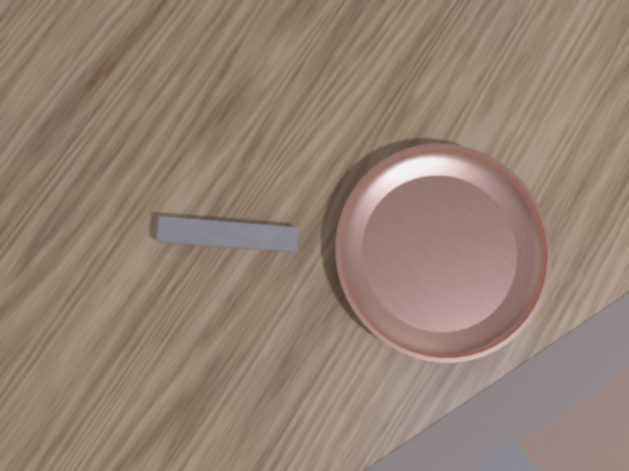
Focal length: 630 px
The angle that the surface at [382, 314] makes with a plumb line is 74 degrees.
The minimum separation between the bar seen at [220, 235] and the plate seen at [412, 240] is 2.3 cm.
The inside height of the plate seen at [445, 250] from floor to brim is 1.0 cm.
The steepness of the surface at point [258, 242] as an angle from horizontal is 1 degree.
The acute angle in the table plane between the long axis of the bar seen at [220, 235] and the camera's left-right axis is 4 degrees.
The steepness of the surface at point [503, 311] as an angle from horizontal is 17 degrees.
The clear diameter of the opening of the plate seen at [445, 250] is 13.0 cm.
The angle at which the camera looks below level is 81 degrees.
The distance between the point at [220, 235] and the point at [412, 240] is 11.9 cm.
